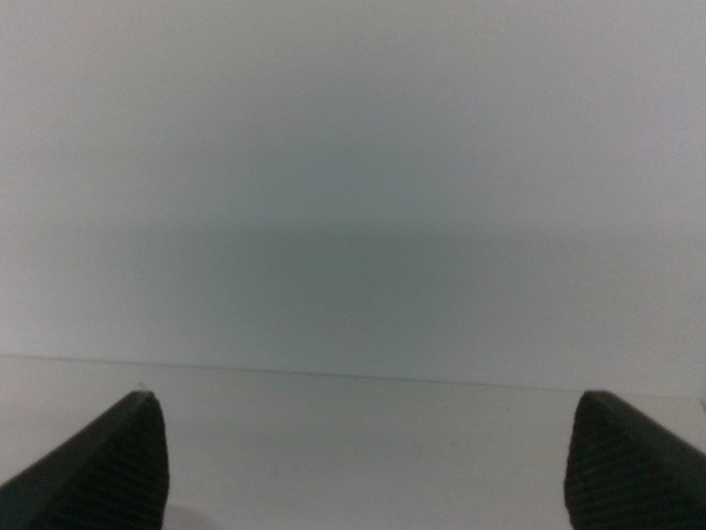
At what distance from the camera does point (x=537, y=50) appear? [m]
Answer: About 0.531 meters
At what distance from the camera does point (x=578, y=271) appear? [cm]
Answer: About 60.9 centimeters
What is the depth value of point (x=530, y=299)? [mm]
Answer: About 628 millimeters
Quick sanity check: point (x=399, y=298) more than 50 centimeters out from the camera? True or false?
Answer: True
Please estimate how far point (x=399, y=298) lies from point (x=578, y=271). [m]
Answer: About 0.164 meters
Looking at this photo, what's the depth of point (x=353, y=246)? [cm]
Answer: About 62.7 centimeters
